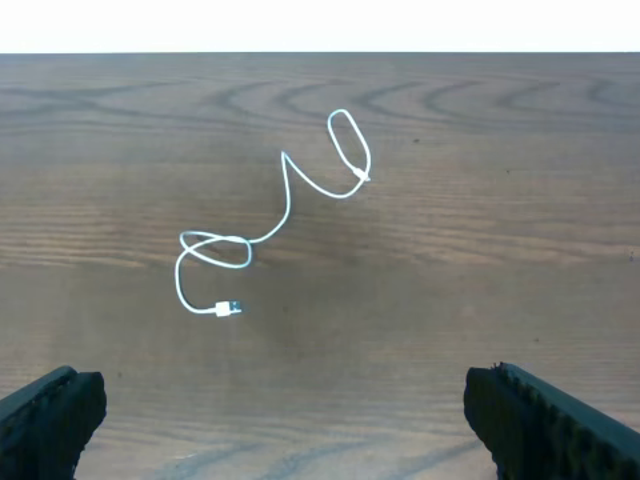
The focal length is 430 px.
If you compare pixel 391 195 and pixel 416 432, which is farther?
pixel 391 195

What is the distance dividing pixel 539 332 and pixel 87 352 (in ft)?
1.527

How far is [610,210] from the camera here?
21.63 inches

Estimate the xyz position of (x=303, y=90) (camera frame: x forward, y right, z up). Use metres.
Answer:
(0.608, -0.024, 0.211)

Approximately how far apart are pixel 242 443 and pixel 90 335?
0.190 metres

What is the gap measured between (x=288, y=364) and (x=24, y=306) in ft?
0.940

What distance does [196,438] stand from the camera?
392 millimetres

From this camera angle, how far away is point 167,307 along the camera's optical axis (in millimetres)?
447

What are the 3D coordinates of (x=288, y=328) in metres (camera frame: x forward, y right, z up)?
(0.447, -0.033, -0.091)

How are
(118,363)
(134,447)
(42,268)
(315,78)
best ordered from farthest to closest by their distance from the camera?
(315,78) > (42,268) > (118,363) > (134,447)

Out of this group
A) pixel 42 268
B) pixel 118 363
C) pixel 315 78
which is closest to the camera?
pixel 118 363

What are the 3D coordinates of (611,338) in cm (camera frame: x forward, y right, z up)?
(47.2, 30.2, -10.2)

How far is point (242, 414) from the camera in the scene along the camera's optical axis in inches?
15.97

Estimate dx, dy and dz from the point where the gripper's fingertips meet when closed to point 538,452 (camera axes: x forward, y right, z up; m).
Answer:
(-0.017, 0.046, -0.003)

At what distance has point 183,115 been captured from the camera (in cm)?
57.0

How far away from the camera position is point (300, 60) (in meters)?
0.635

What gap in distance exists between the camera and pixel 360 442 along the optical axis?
0.404m

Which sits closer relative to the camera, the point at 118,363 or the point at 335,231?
the point at 118,363

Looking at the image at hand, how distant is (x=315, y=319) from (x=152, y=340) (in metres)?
0.168

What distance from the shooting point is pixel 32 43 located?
0.597 meters

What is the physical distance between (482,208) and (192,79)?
0.426 metres

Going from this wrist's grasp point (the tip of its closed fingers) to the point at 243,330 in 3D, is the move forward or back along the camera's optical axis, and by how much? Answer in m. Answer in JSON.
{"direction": "forward", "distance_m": 0.348}

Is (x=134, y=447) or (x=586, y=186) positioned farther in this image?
(x=586, y=186)

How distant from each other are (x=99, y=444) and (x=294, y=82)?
0.502m

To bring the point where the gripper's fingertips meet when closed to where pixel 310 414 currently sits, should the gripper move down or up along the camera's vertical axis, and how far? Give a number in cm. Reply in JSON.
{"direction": "down", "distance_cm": 13.2}

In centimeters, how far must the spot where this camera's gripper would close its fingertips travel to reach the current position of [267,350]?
35.2

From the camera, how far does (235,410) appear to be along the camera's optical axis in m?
0.406
